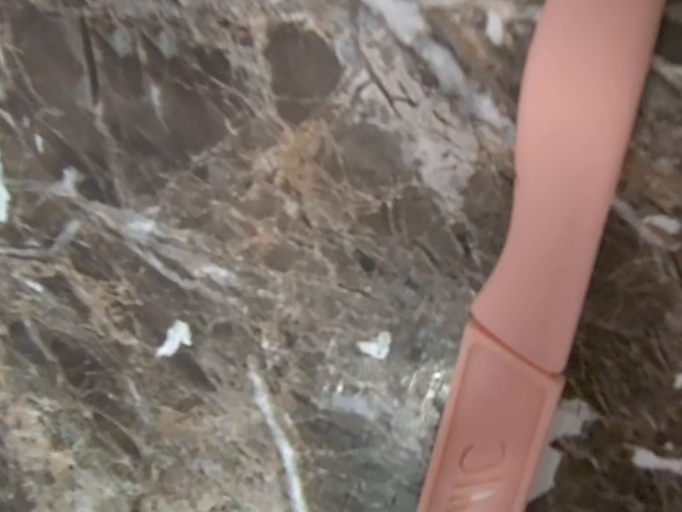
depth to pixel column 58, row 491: 16.3 centimetres
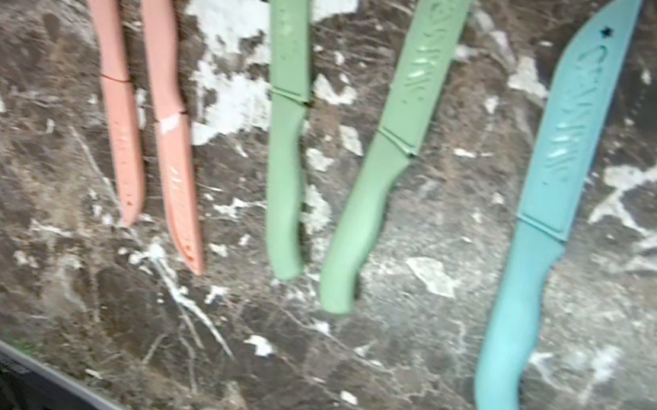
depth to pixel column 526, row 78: 20.1 centimetres
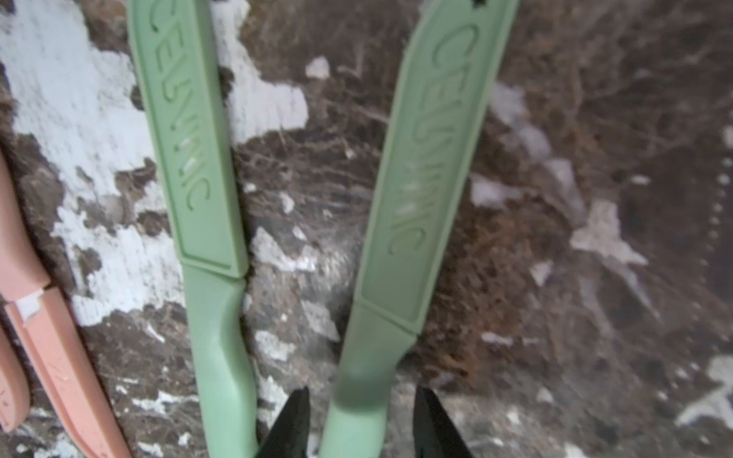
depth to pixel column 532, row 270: 8.8 centimetres
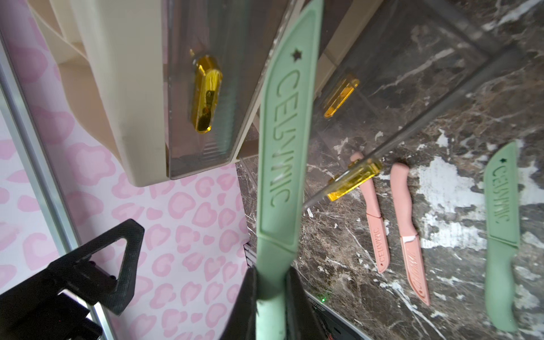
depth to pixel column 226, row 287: 64.4 centimetres
